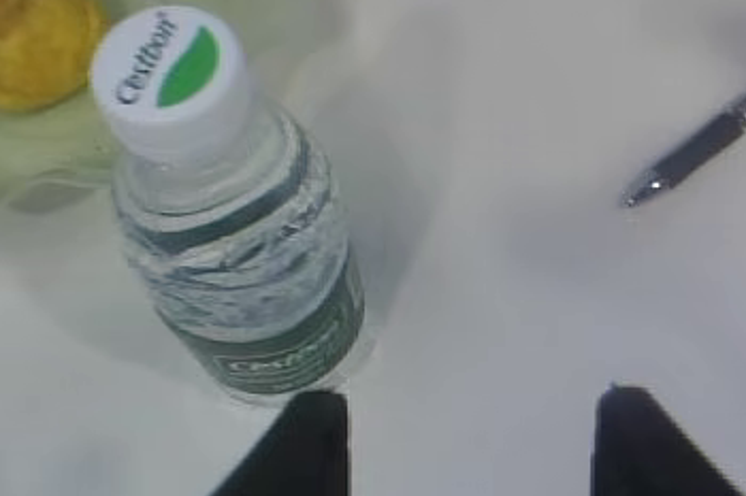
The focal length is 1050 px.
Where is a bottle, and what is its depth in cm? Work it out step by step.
Pixel: (226, 192)
Opposite edges: (122, 231), (329, 172)
Apparent size = sqrt((329 - 122)^2 + (231 - 172)^2) = 215 px
Physical size ≈ 5.4 cm
Distance from the camera = focal length * physical size / apparent size = 1050 * 5.4 / 215 = 26.4 cm
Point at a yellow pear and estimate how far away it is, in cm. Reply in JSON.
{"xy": [5, 11], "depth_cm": 37.2}
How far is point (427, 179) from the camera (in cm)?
40.8
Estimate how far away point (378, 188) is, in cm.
40.7
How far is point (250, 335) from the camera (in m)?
0.291
